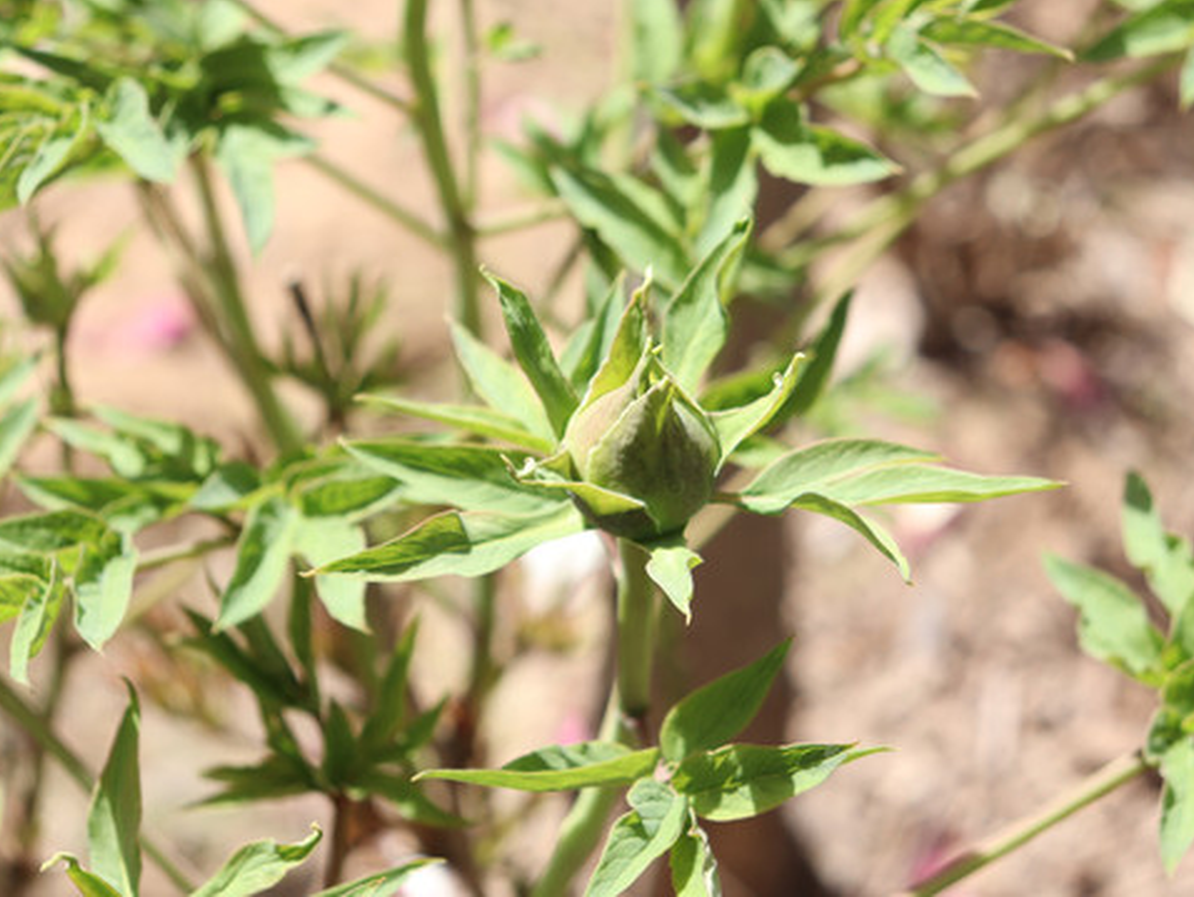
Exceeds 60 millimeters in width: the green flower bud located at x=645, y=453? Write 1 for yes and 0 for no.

0

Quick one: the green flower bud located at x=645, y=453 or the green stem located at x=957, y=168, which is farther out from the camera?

The green stem

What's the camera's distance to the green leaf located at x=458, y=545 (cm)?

~38.2 centimeters

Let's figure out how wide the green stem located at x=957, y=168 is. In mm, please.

~6 millimeters

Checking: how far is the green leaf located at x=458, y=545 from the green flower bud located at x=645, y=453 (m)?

~0.040 meters

